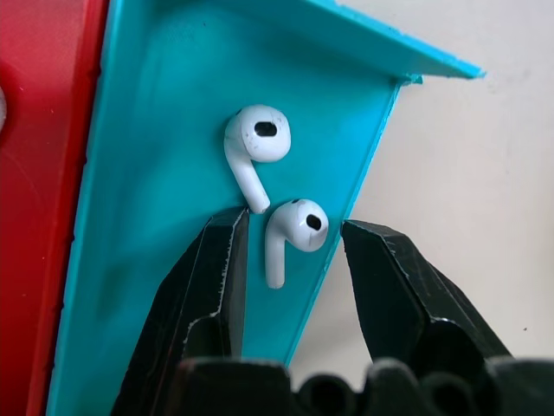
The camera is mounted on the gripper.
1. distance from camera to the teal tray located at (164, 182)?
about 92mm
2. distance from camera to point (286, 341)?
about 121mm
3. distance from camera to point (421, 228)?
about 123mm
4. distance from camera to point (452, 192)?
about 123mm
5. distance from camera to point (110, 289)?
about 92mm
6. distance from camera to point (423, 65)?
about 83mm
